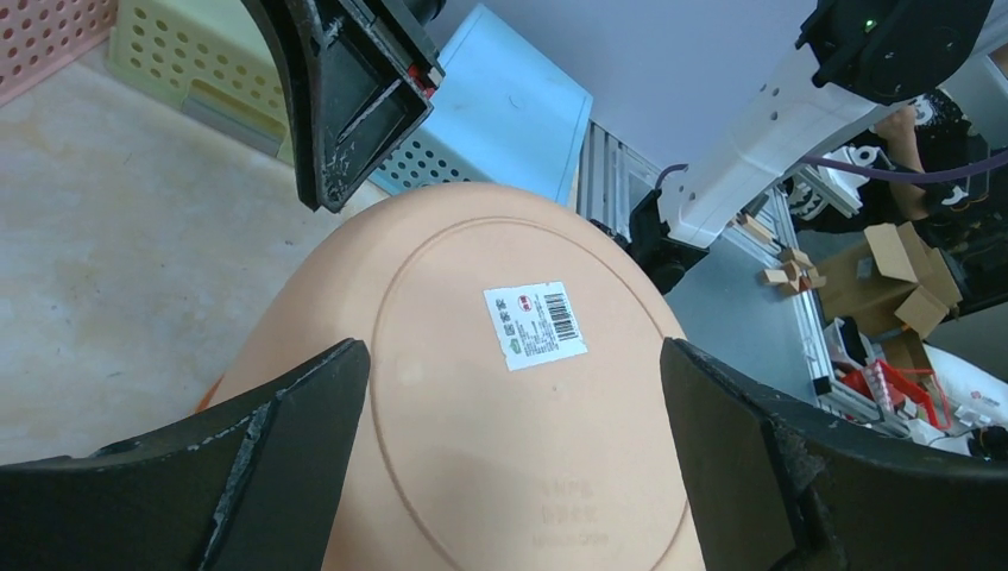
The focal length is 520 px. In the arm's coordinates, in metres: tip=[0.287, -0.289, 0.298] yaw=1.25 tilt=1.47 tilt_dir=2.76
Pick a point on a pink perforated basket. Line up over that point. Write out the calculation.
Pink perforated basket: pixel (50, 29)
Where the gripper would land: (459, 390)
Gap right in the picture ≈ -0.248 m
Gap up in the picture ≈ 0.287 m
Picture right, in the arm's axes = (cos(yaw), sin(yaw)) = (cos(1.25), sin(1.25)) = (0.315, 0.949)
Picture up, in the arm's axes = (-sin(yaw), cos(yaw)) = (-0.949, 0.315)
Move = gap right × picture right + gap up × picture up = -0.248 × (0.315, 0.949) + 0.287 × (-0.949, 0.315) = (-0.350, -0.145) m
New position = tip + move = (0.287, -0.289) + (-0.350, -0.145) = (-0.063, -0.434) m
Length of the move = √((-0.350)² + (-0.145)²) = 0.379 m
Lined up to begin with (within 0.02 m)? 0.379 ≥ 0.02, so no
